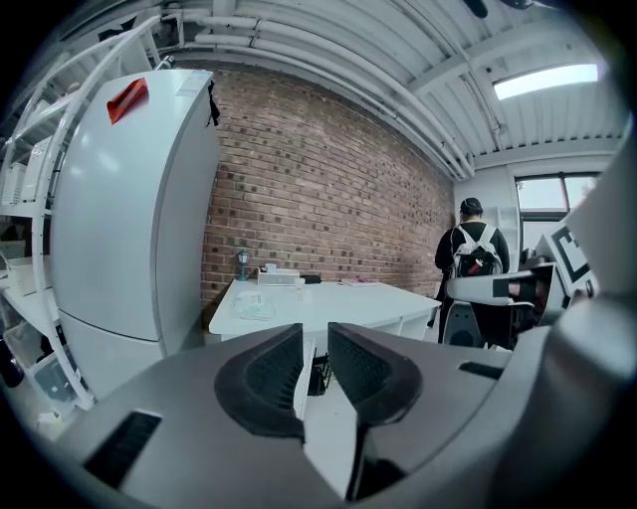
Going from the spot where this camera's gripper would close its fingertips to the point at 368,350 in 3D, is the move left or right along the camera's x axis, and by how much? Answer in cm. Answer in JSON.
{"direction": "right", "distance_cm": 1.9}

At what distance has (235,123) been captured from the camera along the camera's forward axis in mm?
773

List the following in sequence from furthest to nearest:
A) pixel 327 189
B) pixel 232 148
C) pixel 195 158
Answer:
pixel 327 189 > pixel 232 148 > pixel 195 158

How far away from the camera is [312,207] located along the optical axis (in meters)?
1.06

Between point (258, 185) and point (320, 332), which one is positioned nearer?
point (320, 332)

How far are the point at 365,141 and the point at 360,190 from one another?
0.54 metres

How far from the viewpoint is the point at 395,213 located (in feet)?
4.68

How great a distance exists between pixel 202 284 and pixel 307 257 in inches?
28.37

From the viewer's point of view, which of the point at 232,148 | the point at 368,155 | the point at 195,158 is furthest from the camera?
the point at 368,155

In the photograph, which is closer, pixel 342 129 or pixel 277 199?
pixel 277 199

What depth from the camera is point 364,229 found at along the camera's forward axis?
1.26 m

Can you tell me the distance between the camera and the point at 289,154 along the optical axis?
37.49 inches

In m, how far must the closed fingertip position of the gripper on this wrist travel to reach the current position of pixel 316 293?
0.72

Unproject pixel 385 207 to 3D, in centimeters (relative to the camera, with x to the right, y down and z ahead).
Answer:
(67.4, -43.6, 135.7)

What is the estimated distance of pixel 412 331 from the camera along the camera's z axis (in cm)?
85.9

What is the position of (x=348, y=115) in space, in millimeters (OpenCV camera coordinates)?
(308, -1306, 1126)

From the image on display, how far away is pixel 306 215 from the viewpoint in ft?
3.42

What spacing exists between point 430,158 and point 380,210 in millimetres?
1600

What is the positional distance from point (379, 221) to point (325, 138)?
868mm

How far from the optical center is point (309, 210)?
1.05 metres

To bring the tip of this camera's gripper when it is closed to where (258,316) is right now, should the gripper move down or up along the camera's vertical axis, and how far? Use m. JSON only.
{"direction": "down", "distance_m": 0.150}

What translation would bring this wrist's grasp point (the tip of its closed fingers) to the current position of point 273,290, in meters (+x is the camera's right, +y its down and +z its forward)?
(-0.235, 0.152, 0.644)

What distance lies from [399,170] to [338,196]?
0.93 m

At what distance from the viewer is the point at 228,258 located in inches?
33.79

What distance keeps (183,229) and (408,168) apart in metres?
2.13

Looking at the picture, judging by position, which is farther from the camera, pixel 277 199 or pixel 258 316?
pixel 277 199

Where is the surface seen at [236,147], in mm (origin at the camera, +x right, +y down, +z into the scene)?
(-531, -692, 805)
